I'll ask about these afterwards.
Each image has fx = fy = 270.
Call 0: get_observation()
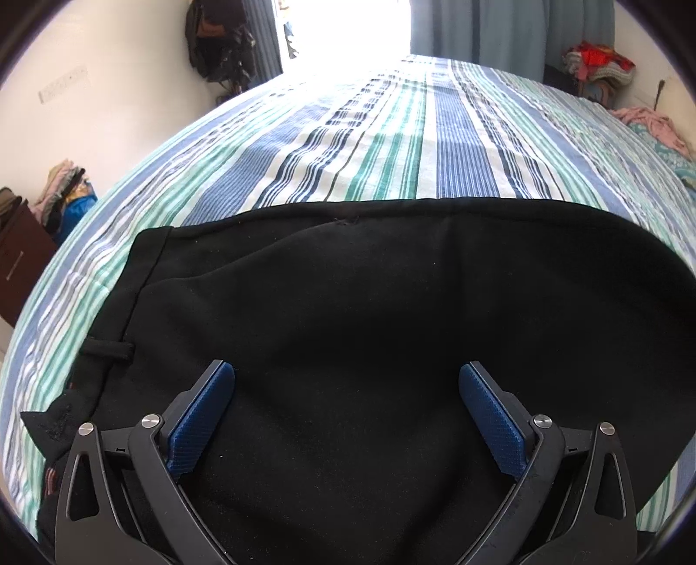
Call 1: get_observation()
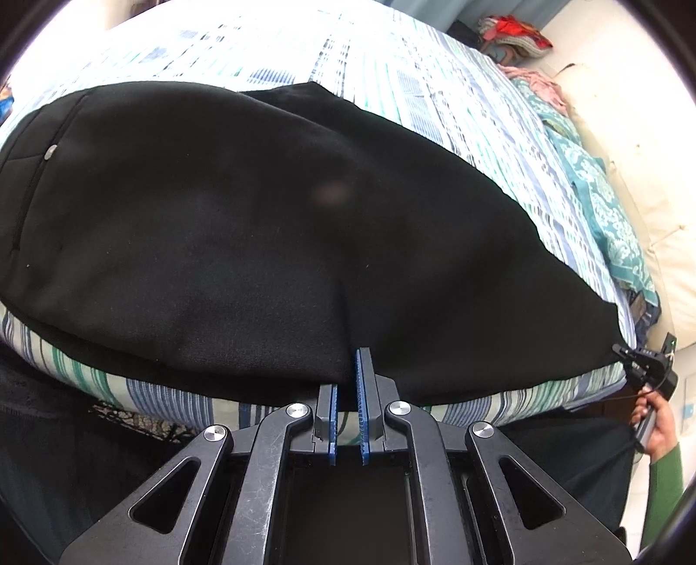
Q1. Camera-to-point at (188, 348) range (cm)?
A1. Roughly 10.4 cm from the viewpoint.

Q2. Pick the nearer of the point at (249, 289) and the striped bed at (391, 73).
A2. I'd say the point at (249, 289).

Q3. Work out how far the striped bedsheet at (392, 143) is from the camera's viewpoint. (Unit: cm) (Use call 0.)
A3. Roughly 23.6 cm.

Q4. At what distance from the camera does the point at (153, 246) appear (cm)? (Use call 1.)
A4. Depth: 11.7 cm.

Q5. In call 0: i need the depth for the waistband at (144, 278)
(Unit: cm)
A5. About 14.0 cm from the camera.

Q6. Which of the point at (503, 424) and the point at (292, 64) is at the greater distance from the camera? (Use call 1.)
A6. That's the point at (292, 64).

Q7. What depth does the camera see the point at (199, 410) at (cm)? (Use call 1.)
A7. It's 11.6 cm away.

